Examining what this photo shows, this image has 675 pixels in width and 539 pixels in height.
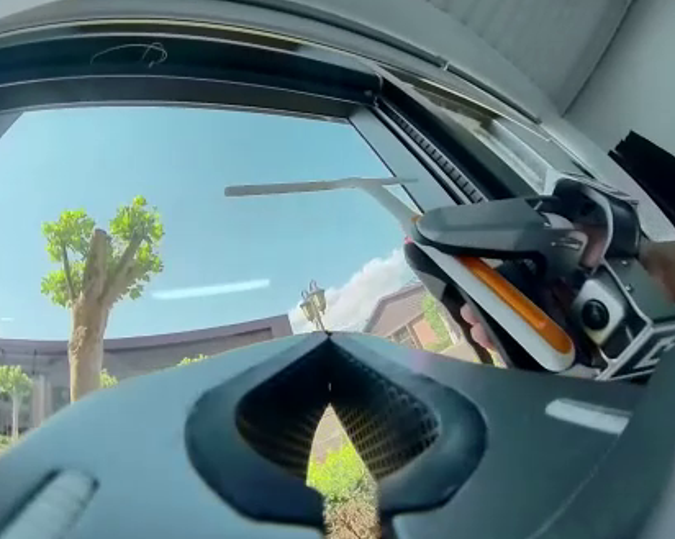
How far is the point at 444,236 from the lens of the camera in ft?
0.43

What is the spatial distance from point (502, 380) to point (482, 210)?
0.322 ft

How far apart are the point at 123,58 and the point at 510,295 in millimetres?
465

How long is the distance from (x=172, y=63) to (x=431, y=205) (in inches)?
16.08

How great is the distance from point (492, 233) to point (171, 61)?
1.332 ft

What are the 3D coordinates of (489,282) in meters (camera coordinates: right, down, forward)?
(0.080, 0.010, 0.123)

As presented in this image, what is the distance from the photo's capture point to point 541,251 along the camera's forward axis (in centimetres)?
11.4

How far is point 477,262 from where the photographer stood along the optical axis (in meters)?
0.13

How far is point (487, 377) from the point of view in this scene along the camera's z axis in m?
0.07

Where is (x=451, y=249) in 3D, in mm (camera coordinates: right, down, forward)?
(64, -9, 133)

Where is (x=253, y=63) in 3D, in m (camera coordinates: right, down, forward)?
(-0.125, -0.296, 0.270)

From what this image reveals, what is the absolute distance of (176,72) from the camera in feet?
0.74

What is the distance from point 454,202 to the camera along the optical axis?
0.29m

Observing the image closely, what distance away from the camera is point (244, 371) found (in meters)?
0.08

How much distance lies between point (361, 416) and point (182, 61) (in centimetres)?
41.5

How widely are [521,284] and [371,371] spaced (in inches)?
4.22

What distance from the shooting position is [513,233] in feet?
0.38

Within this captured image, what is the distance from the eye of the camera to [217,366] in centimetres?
7.9
